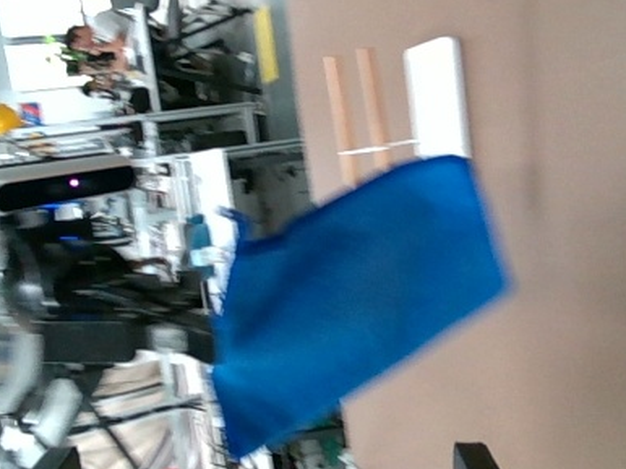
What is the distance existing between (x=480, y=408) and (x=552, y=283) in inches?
10.03

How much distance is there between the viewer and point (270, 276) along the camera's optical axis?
0.35 m

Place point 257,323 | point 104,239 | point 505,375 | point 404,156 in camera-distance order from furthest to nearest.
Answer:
point 404,156 > point 505,375 > point 104,239 > point 257,323

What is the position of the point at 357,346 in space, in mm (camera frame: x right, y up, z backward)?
(25, -63, -356)

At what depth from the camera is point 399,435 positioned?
1.11 m

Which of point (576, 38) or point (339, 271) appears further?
point (576, 38)

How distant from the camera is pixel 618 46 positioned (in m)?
0.52

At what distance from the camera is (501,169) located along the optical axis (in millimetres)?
705

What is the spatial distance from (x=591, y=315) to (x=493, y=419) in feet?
0.85

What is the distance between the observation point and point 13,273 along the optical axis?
354 mm

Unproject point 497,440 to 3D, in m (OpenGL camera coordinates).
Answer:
(0.238, -0.266, -0.812)

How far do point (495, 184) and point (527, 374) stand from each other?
22.2 cm

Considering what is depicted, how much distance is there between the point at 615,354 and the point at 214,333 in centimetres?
42.2

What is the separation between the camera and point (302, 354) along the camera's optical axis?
34.8 cm

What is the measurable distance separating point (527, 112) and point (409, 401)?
1.875 ft

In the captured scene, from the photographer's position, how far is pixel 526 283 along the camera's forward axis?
0.70m

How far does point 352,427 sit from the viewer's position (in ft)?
4.39

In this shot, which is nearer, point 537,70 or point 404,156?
point 537,70

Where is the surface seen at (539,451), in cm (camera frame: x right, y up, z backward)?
(26.3, -25.3, -73.2)

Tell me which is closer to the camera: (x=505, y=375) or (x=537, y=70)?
(x=537, y=70)

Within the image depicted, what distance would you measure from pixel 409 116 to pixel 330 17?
31.0cm

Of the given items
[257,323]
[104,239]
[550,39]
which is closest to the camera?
[257,323]

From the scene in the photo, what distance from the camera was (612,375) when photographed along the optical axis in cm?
60.0
